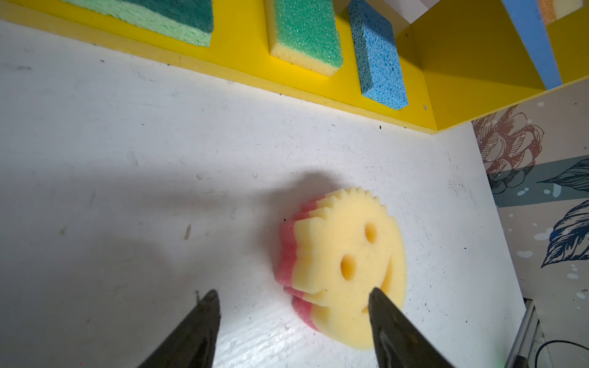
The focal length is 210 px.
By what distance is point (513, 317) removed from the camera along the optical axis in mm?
409

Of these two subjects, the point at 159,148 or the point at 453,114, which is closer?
the point at 159,148

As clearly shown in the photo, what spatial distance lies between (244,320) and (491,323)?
444 millimetres

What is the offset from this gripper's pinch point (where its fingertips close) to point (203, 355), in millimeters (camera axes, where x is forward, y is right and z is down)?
(-15, -35, 14)

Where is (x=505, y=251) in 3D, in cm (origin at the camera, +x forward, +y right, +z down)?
(47.1, 48.4, 15.3)

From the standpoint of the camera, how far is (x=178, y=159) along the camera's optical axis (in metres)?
0.127

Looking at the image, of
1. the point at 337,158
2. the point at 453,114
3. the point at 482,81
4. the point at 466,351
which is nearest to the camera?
the point at 337,158

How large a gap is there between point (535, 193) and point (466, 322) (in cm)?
42.9

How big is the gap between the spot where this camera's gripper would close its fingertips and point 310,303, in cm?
4.5

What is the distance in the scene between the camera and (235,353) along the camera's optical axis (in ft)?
0.405

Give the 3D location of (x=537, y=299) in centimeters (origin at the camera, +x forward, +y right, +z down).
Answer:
(51.0, 60.3, 27.7)

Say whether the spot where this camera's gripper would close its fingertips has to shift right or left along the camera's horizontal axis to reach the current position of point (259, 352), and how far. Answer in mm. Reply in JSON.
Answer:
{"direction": "left", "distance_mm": 22}

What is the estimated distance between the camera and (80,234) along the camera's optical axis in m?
0.097

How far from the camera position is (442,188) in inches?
13.51

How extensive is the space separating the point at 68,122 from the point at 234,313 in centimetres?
13.1

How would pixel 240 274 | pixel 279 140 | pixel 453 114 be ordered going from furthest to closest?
pixel 453 114 → pixel 279 140 → pixel 240 274

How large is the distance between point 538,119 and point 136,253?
785 millimetres

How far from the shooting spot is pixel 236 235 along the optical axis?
13.8cm

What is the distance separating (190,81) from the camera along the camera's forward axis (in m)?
0.142

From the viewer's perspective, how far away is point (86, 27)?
106mm

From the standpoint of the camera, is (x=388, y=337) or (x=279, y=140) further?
(x=279, y=140)

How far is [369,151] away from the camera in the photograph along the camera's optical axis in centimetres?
24.6

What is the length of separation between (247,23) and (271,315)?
206mm

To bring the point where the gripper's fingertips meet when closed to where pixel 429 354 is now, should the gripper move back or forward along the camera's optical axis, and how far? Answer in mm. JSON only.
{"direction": "back", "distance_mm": 35}

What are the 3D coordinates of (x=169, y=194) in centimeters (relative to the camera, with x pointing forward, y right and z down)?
(12.1, -7.2, 0.8)

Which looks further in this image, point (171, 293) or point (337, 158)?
point (337, 158)

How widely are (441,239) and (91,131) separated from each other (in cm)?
39.3
